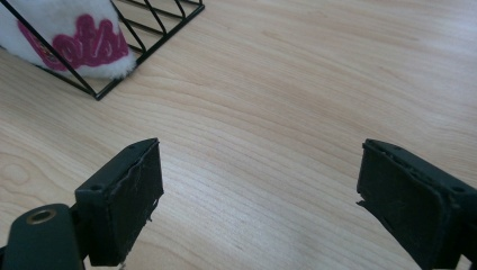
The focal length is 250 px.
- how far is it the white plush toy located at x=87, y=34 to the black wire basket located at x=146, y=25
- 91 mm.
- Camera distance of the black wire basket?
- 264 mm.
